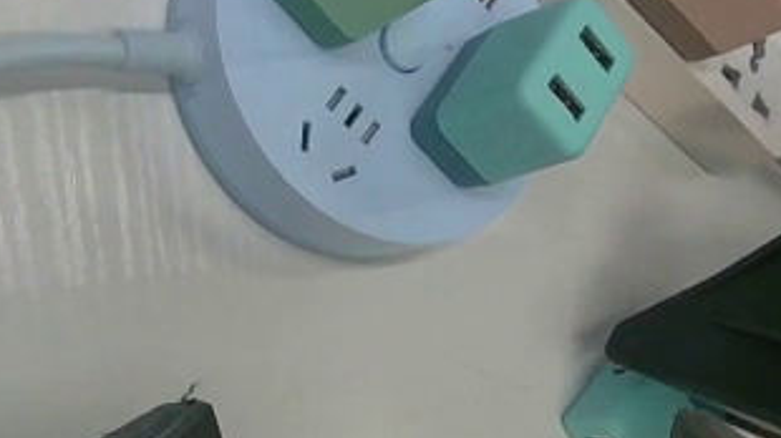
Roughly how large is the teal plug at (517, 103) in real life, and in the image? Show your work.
Physical span ~ 5.7 cm
Edges: (447, 174), (605, 16)
Span in the image = sqrt((605 - 447)**2 + (174 - 16)**2) = 223 px
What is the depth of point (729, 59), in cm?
34.8
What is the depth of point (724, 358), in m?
0.288
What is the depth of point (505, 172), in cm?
25.3
